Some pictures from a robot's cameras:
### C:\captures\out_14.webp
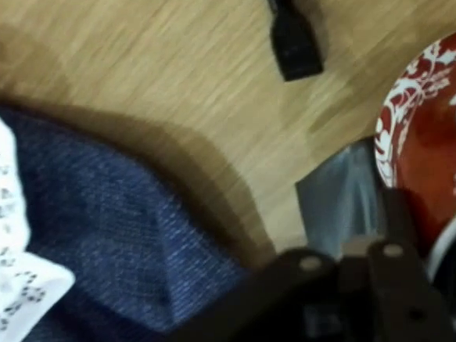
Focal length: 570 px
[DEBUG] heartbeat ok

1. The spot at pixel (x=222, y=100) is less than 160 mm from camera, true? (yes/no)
no
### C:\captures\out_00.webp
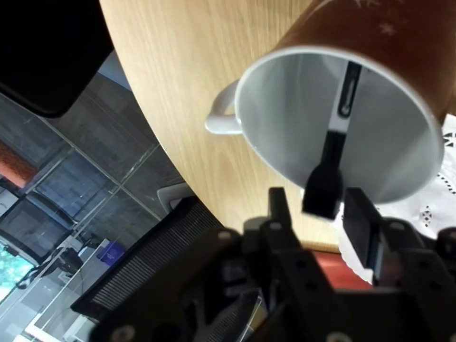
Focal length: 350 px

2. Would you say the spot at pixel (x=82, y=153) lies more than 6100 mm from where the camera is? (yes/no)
no
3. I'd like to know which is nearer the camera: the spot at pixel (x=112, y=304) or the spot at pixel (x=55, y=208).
the spot at pixel (x=112, y=304)
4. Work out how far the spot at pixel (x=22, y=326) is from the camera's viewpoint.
4565 mm
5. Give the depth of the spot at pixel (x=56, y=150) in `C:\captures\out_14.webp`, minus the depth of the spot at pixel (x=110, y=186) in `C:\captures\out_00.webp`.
-2887 mm
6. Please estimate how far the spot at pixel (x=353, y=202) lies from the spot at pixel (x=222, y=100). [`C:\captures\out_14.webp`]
80 mm
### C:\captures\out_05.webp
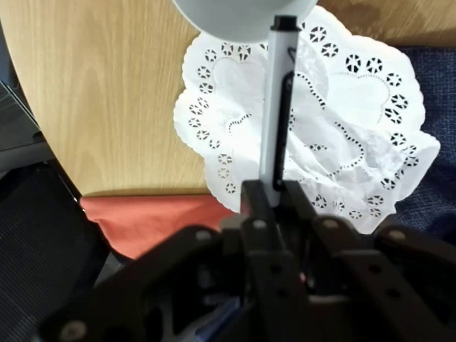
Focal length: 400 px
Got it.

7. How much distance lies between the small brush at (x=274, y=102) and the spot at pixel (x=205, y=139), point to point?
272 mm
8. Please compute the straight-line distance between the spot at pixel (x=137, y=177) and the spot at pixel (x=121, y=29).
191 mm
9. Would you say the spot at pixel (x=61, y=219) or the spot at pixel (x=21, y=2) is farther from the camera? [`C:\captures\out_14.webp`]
the spot at pixel (x=61, y=219)
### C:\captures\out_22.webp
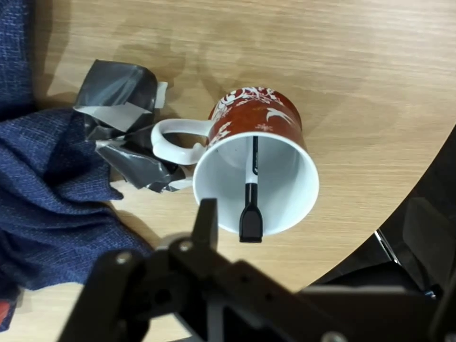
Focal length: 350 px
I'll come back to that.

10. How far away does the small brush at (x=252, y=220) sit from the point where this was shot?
272 mm
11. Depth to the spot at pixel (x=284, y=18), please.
278 mm
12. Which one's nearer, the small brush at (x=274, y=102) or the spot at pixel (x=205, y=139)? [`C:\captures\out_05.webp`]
the small brush at (x=274, y=102)
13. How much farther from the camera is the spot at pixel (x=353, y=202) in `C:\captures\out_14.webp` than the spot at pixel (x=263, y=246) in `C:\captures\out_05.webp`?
100 mm
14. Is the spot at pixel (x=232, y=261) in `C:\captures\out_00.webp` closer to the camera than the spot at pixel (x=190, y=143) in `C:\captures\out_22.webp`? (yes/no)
yes
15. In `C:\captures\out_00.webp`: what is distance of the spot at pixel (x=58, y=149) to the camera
2957 mm
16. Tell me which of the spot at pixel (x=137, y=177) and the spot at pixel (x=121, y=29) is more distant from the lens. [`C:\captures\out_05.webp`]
the spot at pixel (x=137, y=177)
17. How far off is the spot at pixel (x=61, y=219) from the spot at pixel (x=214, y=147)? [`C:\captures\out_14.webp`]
91 mm
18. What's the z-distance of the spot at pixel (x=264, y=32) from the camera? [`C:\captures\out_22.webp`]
284 mm
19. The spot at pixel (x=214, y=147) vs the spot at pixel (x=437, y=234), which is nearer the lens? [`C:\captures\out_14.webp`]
the spot at pixel (x=437, y=234)
